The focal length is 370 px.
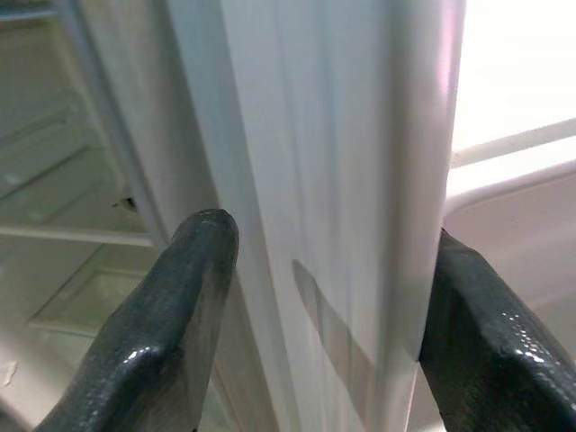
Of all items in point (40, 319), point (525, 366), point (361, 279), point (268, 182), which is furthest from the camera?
point (40, 319)

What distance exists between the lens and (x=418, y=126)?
0.061m

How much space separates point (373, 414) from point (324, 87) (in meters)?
0.094

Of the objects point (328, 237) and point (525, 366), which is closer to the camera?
point (525, 366)

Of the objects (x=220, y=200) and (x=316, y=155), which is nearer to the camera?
(x=316, y=155)

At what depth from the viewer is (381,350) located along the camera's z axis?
0.282 ft

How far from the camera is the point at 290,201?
9.8 cm

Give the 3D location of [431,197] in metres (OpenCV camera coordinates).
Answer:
(0.026, -0.002, 0.066)

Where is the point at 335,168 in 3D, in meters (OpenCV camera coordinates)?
(0.009, -0.008, 0.073)

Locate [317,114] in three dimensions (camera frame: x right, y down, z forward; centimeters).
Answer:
(0.6, -1.9, 7.3)

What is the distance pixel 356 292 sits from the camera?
81mm

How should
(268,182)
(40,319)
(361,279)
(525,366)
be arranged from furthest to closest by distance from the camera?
(40,319) > (268,182) > (361,279) > (525,366)

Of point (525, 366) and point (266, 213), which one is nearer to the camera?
point (525, 366)

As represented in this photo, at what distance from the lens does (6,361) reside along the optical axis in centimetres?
53.2

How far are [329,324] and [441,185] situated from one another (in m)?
0.053

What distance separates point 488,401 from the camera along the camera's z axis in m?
0.061

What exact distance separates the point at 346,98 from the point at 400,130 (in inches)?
0.45

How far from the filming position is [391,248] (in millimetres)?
70

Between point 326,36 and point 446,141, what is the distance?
0.028m

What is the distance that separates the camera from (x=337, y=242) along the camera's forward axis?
3.19 inches

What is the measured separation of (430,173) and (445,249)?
0.018m

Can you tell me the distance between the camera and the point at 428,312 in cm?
7.5
